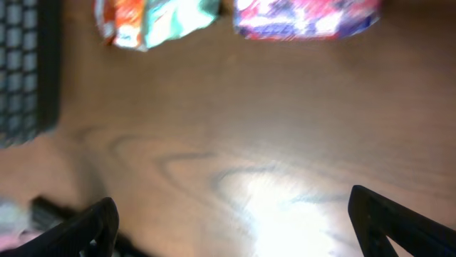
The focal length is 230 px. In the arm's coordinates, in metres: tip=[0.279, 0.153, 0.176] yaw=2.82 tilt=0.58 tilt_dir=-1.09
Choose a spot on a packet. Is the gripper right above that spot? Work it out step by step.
Packet: at (276, 20)
Where the gripper would land: (297, 152)
Gap right in the picture ≈ -0.011 m
Gap up in the picture ≈ 0.129 m
Picture right, in the arm's axes = (cos(yaw), sin(yaw)) = (cos(2.82), sin(2.82)) = (-0.949, 0.316)
Picture up, in the arm's axes = (-sin(yaw), cos(yaw)) = (-0.316, -0.949)
Move = gap right · picture right + gap up · picture up = -0.011 · (-0.949, 0.316) + 0.129 · (-0.316, -0.949) = (-0.030, -0.126) m
Goal = tip + move = (0.279, 0.153) + (-0.030, -0.126) = (0.249, 0.027) m
Distance to move = √((-0.030)² + (-0.126)²) = 0.130 m
Lined up (within 0.02 m)? 0.130 ≥ 0.02, so no
